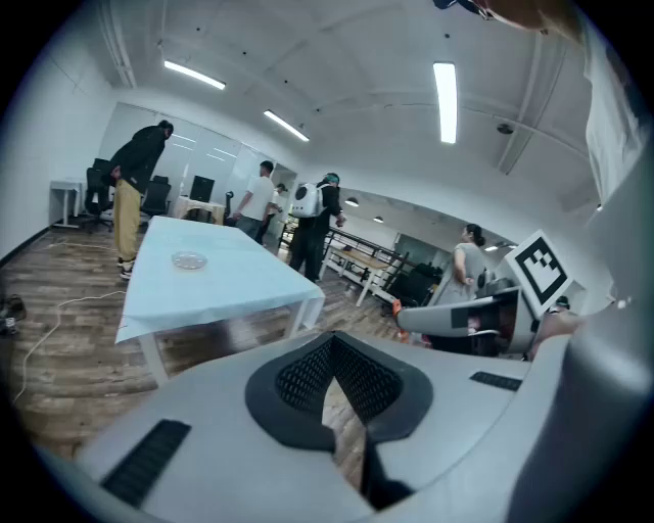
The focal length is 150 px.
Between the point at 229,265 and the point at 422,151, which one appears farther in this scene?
the point at 422,151

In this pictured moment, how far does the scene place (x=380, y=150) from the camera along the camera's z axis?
10.103 feet

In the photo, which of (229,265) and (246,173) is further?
(246,173)

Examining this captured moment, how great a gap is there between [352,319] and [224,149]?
14.036 feet

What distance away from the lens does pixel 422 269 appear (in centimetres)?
257.2

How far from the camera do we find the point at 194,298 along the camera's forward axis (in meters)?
0.373

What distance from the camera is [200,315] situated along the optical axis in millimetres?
354

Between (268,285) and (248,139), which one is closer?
(268,285)

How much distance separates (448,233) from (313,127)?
4885 millimetres

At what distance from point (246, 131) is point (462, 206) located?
4.929 m

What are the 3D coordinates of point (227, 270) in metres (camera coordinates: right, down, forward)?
(-0.449, 0.050, 0.613)

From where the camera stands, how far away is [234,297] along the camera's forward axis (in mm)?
466

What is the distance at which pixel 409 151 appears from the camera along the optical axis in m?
2.702

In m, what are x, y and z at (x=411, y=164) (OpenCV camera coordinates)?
(1.742, -1.985, 2.726)

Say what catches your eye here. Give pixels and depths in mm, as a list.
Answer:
- plate (186, 260): 515 mm

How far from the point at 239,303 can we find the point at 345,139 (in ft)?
15.350

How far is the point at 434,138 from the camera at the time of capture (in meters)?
2.260

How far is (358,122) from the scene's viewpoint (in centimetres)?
287.4
